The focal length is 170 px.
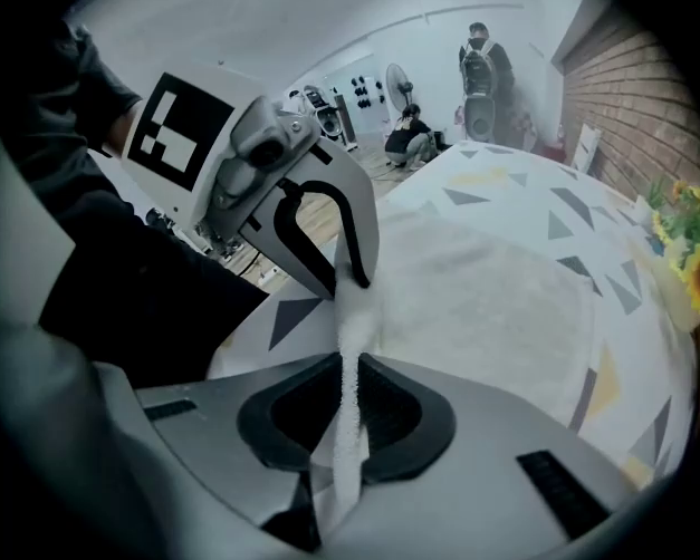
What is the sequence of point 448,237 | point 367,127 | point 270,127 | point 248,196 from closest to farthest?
point 270,127, point 248,196, point 448,237, point 367,127

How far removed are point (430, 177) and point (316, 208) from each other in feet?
6.15

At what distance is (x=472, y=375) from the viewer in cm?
9.6

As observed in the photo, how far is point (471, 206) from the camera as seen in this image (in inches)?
7.51

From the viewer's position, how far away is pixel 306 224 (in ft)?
5.75

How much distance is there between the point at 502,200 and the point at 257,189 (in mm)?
303

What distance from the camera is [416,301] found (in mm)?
143

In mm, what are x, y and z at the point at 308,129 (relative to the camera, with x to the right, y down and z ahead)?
(-24, -87, 77)

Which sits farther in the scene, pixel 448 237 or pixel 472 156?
pixel 472 156

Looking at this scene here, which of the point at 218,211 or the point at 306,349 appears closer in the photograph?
the point at 218,211

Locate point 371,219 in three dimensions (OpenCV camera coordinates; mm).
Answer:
(15, -43, 114)

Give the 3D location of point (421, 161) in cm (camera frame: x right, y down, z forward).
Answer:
(90.5, -150.9, 177.3)

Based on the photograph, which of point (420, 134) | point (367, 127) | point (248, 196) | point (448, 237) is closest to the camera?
point (248, 196)

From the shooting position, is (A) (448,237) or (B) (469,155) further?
(B) (469,155)

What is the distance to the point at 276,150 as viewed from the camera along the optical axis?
2.85 inches

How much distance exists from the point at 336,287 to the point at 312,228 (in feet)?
5.45

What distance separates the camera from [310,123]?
0.08 metres

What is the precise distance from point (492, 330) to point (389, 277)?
0.10 m

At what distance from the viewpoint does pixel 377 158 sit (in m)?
2.40

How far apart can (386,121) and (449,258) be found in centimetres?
361.9

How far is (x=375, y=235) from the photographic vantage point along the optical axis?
12.0 centimetres

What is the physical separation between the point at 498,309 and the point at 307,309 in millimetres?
180

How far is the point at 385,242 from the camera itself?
0.20 meters
